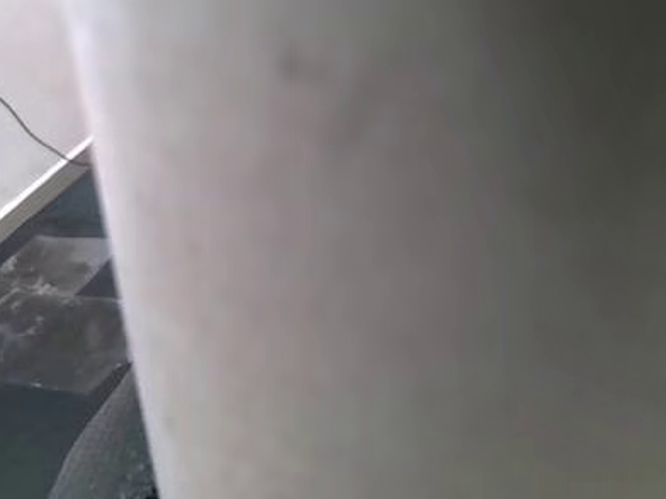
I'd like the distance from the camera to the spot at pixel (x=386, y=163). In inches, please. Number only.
1.7
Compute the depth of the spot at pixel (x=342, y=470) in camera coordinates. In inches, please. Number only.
2.1
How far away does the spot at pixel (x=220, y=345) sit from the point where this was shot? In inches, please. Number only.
2.0
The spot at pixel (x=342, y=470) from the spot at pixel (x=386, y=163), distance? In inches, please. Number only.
1.0
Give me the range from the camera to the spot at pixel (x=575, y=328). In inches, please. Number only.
1.8
